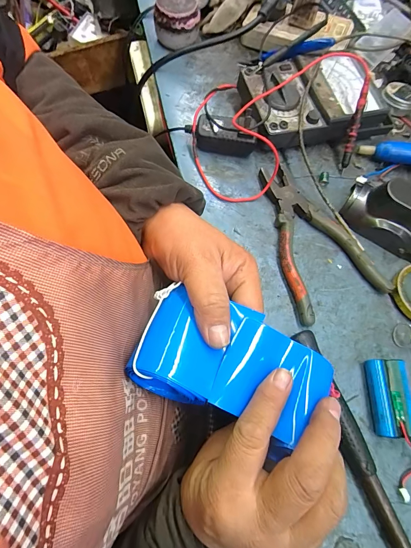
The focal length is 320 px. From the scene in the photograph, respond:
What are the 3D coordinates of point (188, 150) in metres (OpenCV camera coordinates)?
(-0.022, -0.157, 0.406)

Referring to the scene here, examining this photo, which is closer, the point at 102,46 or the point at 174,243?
the point at 174,243

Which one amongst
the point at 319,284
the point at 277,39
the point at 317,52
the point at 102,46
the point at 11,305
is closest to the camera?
the point at 11,305

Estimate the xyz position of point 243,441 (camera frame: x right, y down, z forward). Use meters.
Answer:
(0.023, 0.104, 0.199)

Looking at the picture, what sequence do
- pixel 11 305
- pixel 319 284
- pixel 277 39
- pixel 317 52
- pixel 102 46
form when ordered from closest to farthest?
pixel 11 305, pixel 319 284, pixel 317 52, pixel 277 39, pixel 102 46

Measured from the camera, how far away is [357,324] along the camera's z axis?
1.099ft

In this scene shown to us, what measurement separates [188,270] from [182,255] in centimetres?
1.2

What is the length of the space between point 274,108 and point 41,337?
370mm

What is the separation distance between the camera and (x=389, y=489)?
27.9 centimetres

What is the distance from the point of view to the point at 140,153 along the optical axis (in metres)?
0.27

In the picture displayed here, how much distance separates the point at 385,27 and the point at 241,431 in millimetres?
579

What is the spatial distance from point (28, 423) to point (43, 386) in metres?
0.02

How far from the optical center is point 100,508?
0.595 feet

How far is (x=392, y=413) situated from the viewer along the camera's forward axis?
0.28 metres

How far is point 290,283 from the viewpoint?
33.3cm

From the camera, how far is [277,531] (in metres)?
0.18

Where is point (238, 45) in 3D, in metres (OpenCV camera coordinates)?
(0.050, -0.348, 0.488)

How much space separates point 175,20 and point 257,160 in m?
0.22

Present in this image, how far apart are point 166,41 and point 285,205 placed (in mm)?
306

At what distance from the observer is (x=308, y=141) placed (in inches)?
16.18

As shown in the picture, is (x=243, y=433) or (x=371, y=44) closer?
(x=243, y=433)

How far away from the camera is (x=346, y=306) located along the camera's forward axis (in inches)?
13.42

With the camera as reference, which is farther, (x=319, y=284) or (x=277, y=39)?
(x=277, y=39)
